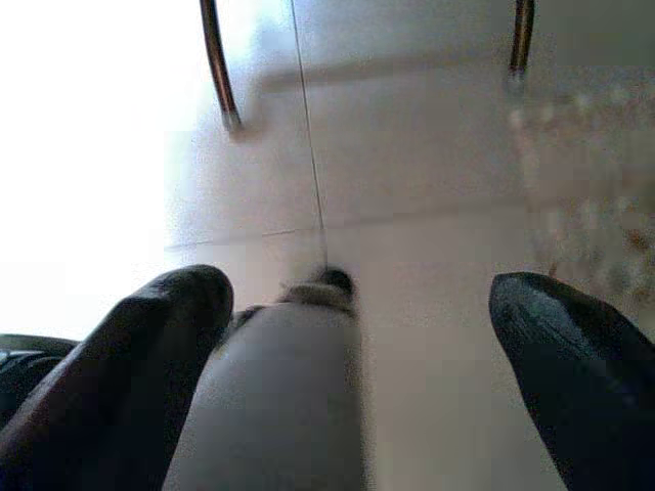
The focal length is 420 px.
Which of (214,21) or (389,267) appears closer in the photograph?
(214,21)

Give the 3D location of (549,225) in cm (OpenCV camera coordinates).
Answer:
(32.1, -2.2, 60.0)

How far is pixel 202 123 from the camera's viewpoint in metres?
0.623

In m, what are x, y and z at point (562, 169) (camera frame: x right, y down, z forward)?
(0.342, -0.104, 0.602)

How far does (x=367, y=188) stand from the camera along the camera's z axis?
60.6 centimetres

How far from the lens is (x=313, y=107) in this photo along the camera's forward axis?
614 mm

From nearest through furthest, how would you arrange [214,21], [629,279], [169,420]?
[169,420] → [214,21] → [629,279]

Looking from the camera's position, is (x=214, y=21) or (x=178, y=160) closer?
(x=214, y=21)

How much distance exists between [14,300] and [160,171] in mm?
298

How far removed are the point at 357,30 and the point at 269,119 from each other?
0.187 m

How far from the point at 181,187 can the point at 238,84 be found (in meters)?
0.177

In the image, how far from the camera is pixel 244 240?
2.011 feet

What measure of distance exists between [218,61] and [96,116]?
23.8 centimetres

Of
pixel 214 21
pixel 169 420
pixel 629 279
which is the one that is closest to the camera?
pixel 169 420

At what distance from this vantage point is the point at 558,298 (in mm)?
75

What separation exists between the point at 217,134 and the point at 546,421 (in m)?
0.612

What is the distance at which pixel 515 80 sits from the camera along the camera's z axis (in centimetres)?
57.9

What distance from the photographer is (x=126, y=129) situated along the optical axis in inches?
24.83

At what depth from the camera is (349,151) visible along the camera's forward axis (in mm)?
609

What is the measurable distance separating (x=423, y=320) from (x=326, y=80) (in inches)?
14.96

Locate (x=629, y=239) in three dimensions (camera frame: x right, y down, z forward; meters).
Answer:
(0.435, -0.001, 0.595)

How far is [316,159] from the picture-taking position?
611 millimetres

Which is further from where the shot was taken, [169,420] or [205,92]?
[205,92]
